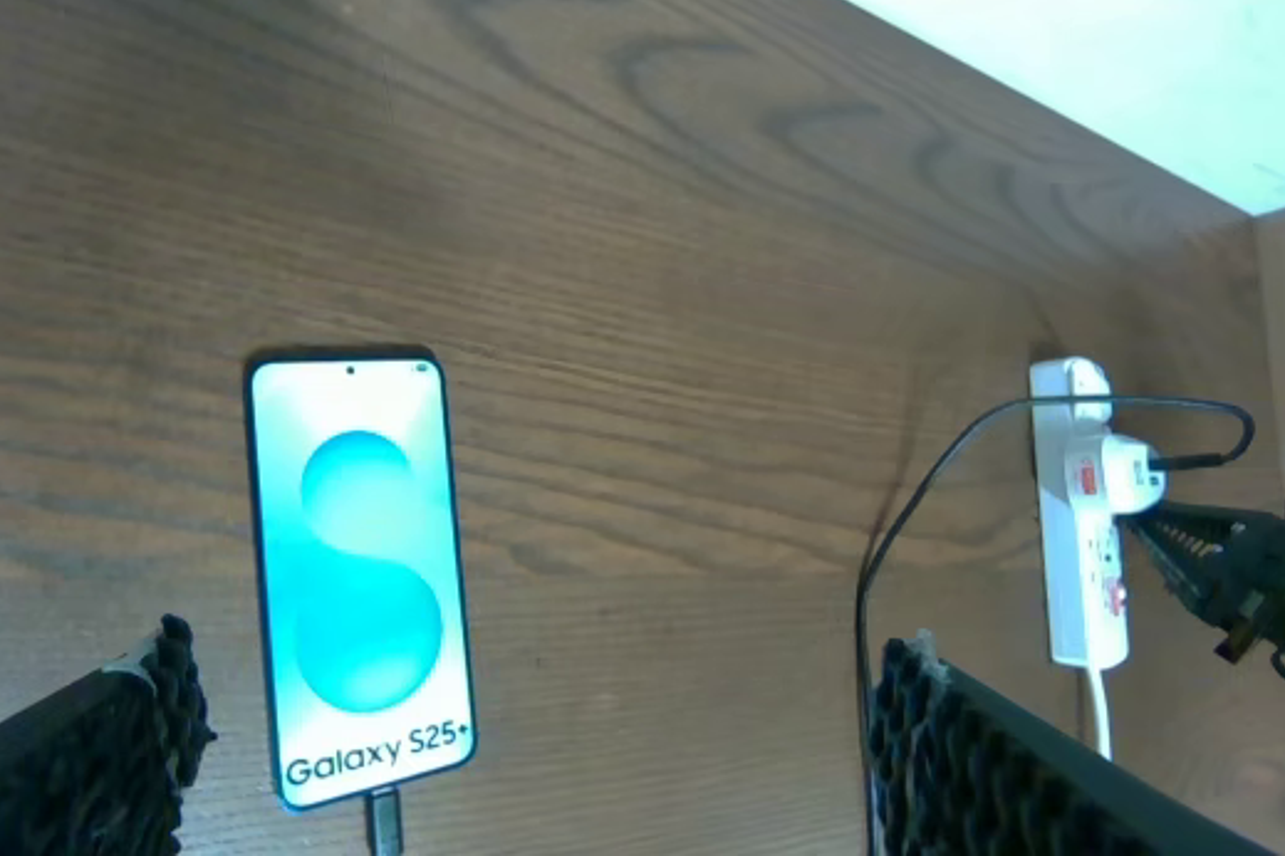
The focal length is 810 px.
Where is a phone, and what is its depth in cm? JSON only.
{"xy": [345, 406], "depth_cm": 29.8}
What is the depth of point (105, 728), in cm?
7.9
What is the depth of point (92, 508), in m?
0.258
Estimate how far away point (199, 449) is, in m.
0.277
